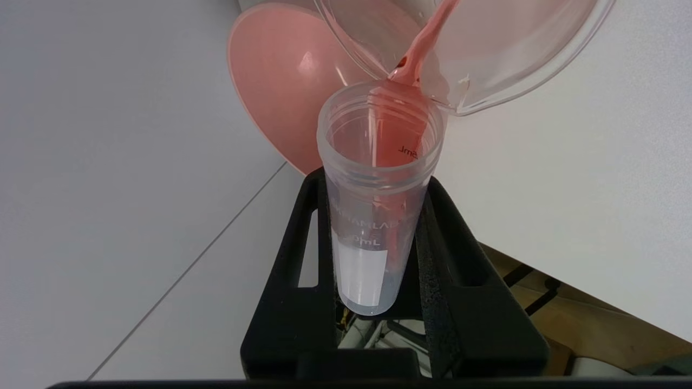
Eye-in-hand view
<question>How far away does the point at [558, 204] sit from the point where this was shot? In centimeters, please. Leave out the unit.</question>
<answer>26.0</answer>
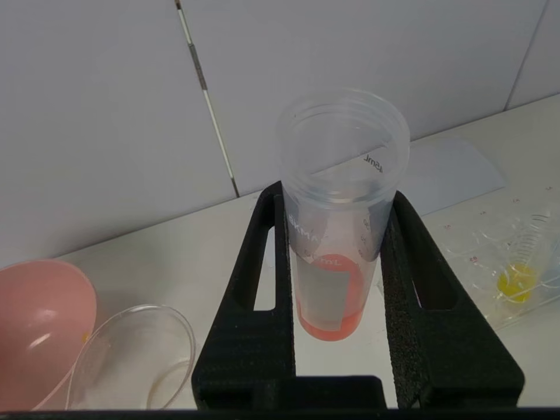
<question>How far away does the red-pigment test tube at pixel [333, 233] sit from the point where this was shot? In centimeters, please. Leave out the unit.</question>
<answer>10.2</answer>
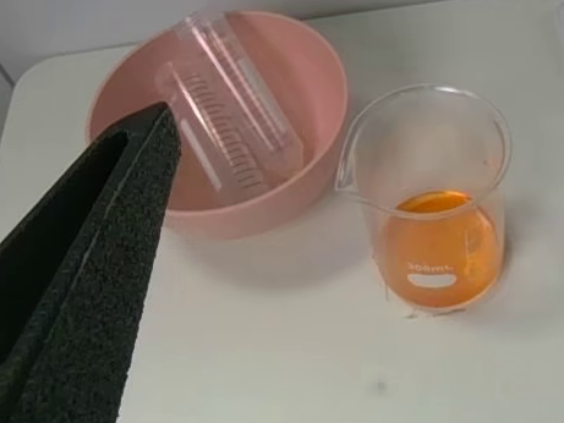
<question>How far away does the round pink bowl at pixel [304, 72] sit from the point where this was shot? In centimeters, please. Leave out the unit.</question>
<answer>49.7</answer>
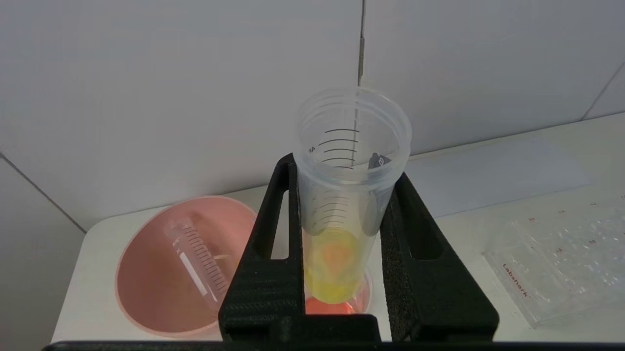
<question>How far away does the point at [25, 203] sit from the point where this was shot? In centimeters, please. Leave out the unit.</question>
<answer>38.4</answer>
